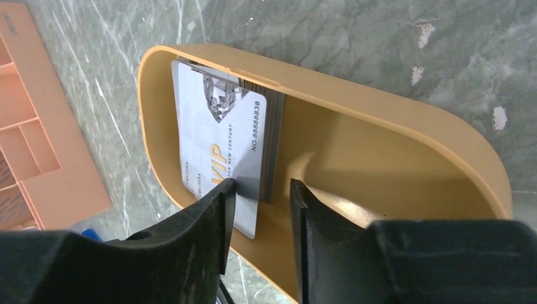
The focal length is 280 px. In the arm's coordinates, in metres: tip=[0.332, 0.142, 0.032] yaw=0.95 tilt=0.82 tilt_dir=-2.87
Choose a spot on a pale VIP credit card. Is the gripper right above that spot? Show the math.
Pale VIP credit card: pixel (220, 110)
Spot straight below the gripper: (262, 185)
Offset right in the picture ≈ -0.018 m
Offset up in the picture ≈ 0.040 m
Picture right, in the arm's axes = (cos(yaw), sin(yaw)) = (cos(0.95), sin(0.95)) = (0.582, 0.813)
Picture up, in the arm's axes = (-sin(yaw), cos(yaw)) = (-0.813, 0.582)
Move = offset right × picture right + offset up × picture up = -0.018 × (0.582, 0.813) + 0.040 × (-0.813, 0.582) = (-0.043, 0.009) m
Goal = tip + move = (0.332, 0.142) + (-0.043, 0.009) = (0.289, 0.151) m
Length of the move = √((-0.043)² + 0.009²) = 0.044 m
Lined up (within 0.02 m)? 0.044 ≥ 0.02, so no
